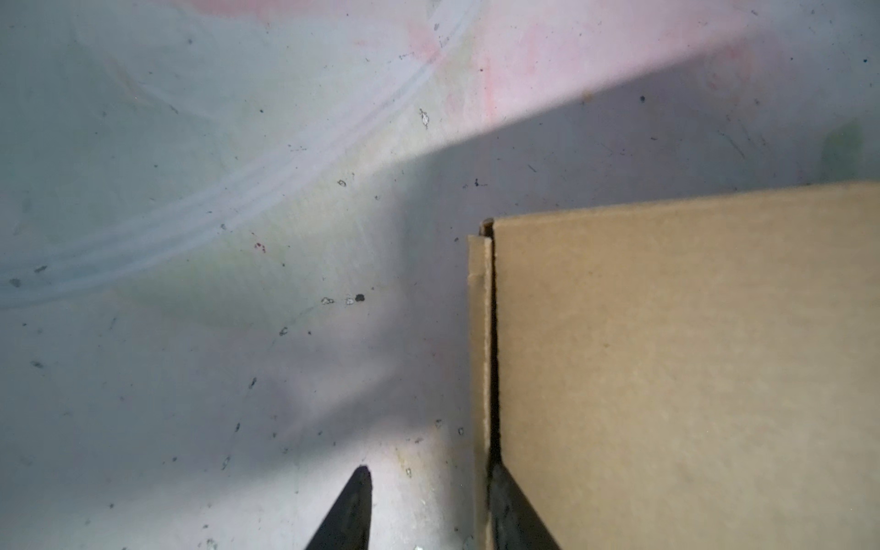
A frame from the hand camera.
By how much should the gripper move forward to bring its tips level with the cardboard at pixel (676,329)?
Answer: 2.1 cm.
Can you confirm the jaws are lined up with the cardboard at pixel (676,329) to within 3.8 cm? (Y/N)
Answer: N.
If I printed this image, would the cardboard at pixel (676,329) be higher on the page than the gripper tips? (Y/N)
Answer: Y.
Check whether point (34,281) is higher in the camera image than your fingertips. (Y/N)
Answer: Y.
